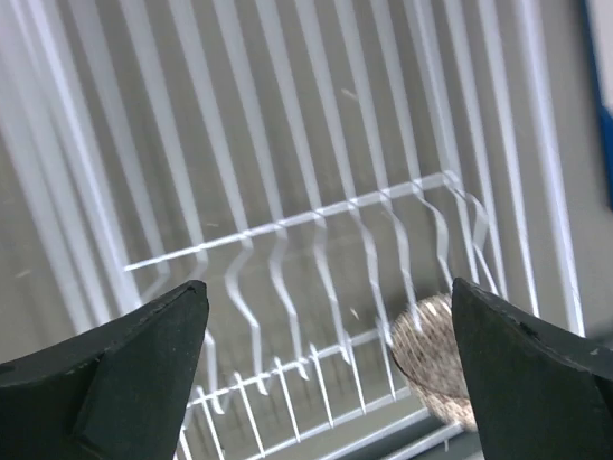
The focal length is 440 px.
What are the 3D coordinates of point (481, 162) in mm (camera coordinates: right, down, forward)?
(167, -64, 411)

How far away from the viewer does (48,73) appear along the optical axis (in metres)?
0.298

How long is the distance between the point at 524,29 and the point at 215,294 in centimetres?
38.3

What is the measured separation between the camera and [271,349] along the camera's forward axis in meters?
0.358

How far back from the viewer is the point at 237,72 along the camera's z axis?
33.6cm

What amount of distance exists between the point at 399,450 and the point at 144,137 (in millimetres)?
352

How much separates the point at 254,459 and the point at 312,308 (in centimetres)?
13.3

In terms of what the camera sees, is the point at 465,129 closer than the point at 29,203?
No

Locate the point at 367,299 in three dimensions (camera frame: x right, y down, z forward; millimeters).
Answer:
(54, 61, 382)

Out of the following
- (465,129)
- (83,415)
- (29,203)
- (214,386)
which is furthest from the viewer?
(465,129)

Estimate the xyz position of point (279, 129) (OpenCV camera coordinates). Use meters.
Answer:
(-0.022, -0.080, 0.349)

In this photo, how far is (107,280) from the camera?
0.317m

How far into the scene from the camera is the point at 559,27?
431mm

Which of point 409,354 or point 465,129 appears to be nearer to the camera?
point 409,354

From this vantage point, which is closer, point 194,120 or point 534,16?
point 194,120

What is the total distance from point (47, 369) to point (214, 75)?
0.292 m

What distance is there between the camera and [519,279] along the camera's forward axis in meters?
0.435

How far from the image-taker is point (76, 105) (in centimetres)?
30.5

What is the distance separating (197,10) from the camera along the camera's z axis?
0.325m

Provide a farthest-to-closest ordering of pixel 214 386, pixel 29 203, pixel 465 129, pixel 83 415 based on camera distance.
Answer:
pixel 465 129 → pixel 214 386 → pixel 29 203 → pixel 83 415

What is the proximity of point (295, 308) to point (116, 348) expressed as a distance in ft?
0.912

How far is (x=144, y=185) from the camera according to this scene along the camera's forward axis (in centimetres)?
32.1

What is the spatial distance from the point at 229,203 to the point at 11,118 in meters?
0.153
